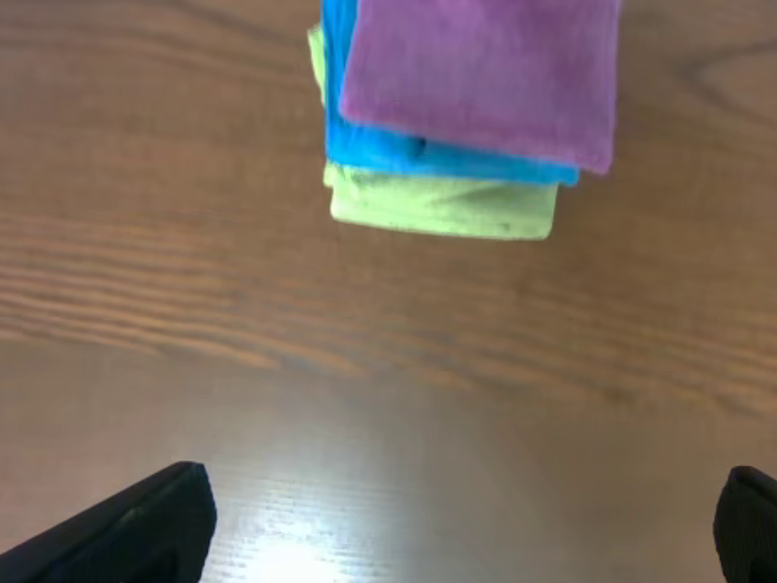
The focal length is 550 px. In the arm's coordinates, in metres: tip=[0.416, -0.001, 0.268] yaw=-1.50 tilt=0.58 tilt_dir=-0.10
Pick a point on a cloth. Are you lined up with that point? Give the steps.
Cloth: at (483, 66)
Spot straight below the gripper: (413, 396)
Offset right in the picture: about 0.032 m
Offset up in the picture: about 0.179 m
Picture right, in the arm's axes = (cos(yaw), sin(yaw)) = (cos(-1.50), sin(-1.50)) = (0.071, -0.997)
Picture up, in the arm's axes = (-sin(yaw), cos(yaw)) = (0.997, 0.071)
Move = offset right * picture right + offset up * picture up = 0.032 * (0.071, -0.997) + 0.179 * (0.997, 0.071) = (0.181, -0.019) m
Goal = tip + move = (0.416, -0.001) + (0.181, -0.019) = (0.597, -0.020) m
Distance to move = sqrt(0.181^2 + (-0.019)^2) = 0.182 m
Lined up (within 0.02 m)? 0.182 >= 0.02, so no
